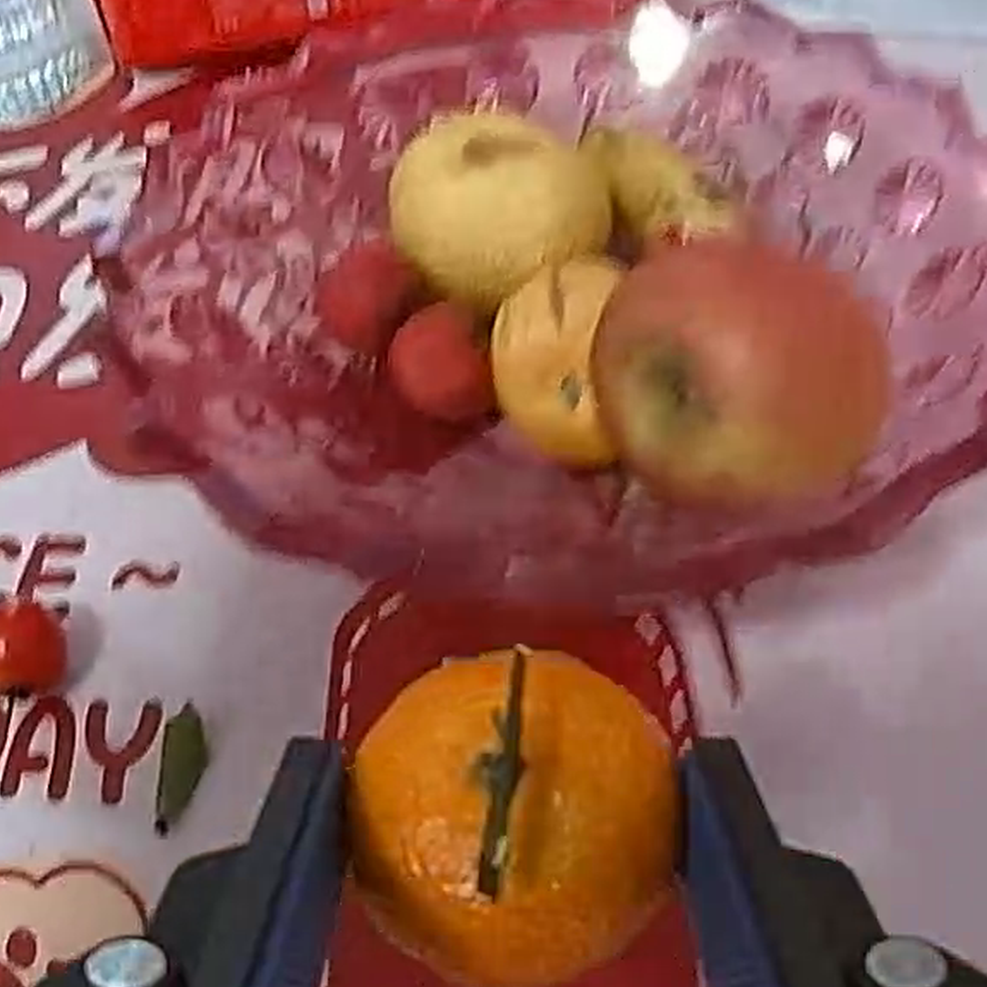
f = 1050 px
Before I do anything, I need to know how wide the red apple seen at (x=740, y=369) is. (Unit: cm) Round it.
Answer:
About 7 cm across.
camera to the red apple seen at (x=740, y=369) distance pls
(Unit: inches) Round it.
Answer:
That's 8 in.
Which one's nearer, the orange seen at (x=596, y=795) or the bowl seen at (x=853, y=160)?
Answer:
The orange is nearer.
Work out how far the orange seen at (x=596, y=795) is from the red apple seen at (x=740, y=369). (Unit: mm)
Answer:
Straight line: 131 mm.
